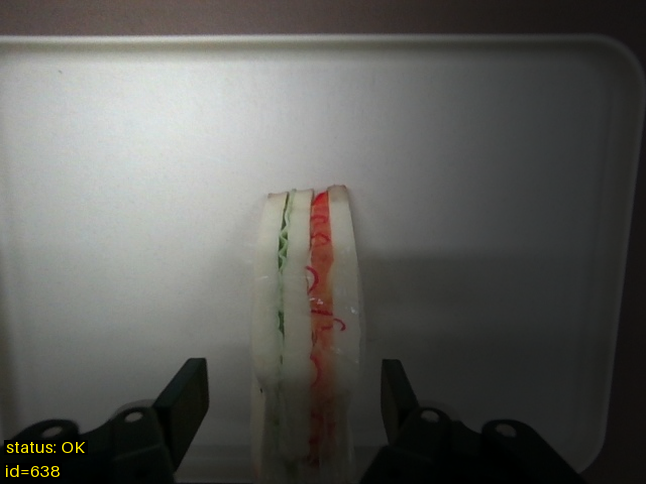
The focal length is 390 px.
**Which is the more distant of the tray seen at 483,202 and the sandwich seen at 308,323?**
The tray

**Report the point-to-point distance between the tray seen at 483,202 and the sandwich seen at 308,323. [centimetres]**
13.6 cm

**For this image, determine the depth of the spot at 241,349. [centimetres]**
24.4 cm

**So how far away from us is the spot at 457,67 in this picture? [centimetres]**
21.9 cm

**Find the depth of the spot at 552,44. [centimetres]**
21.7 cm

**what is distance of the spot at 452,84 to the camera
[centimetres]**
22.0 cm

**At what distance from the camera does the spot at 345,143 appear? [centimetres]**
22.5 cm

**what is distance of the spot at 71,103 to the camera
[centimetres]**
22.2 cm

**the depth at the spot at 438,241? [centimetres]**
23.4 cm

